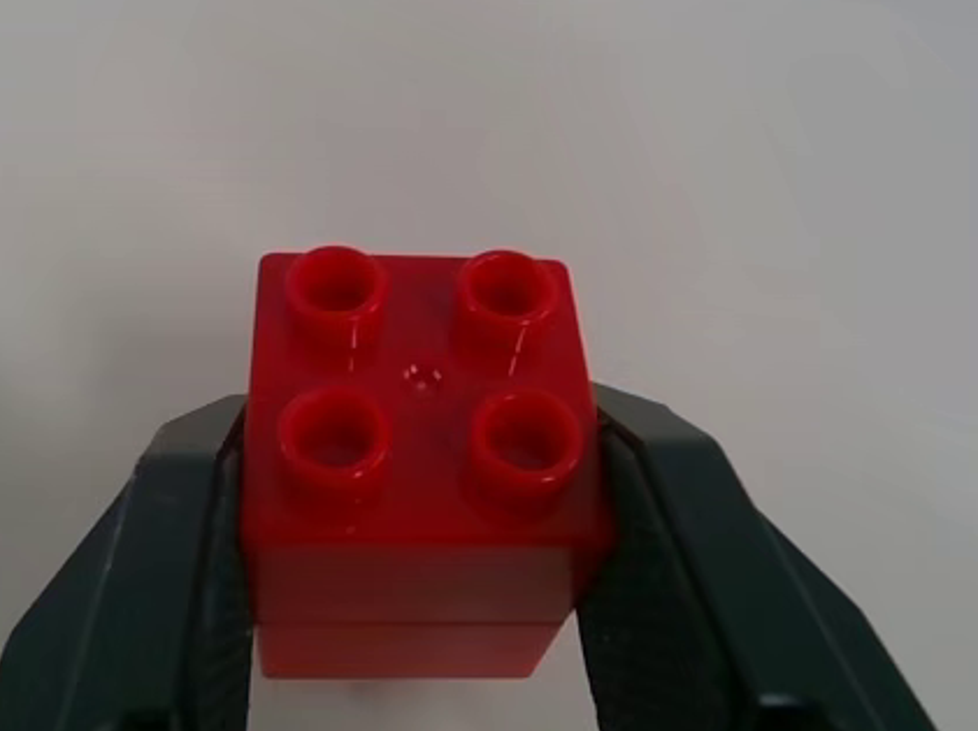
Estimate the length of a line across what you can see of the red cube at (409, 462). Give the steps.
Actual size: about 3.0 cm
Edges: (245, 462), (600, 462)
Size in pixels = 600 - 245 = 355 px
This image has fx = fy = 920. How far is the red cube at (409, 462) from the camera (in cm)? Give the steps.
Depth = focal length * actual size / size in pixels = 920 * 3.0 / 355 = 7.8 cm
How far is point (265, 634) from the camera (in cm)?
8.7
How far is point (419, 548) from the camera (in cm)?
7.4
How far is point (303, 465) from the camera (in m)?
0.072
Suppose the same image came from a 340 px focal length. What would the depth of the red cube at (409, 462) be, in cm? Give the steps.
Depth = focal length * actual size / size in pixels = 340 * 3.0 / 355 = 2.9 cm
